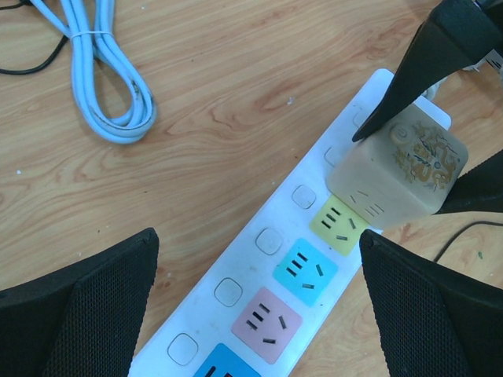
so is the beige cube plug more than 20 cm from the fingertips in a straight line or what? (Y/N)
N
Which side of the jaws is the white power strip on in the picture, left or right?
left
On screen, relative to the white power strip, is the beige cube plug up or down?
up
